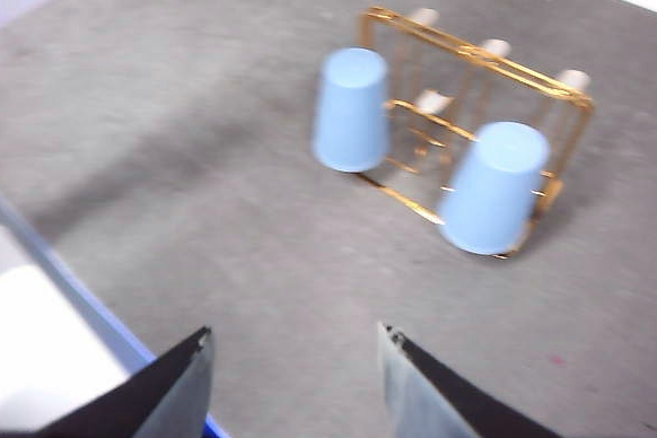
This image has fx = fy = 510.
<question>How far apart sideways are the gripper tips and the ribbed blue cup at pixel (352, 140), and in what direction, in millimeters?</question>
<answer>Right by 49 millimeters.</answer>
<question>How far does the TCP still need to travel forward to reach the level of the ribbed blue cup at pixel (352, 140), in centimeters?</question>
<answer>41.8 centimeters.</answer>
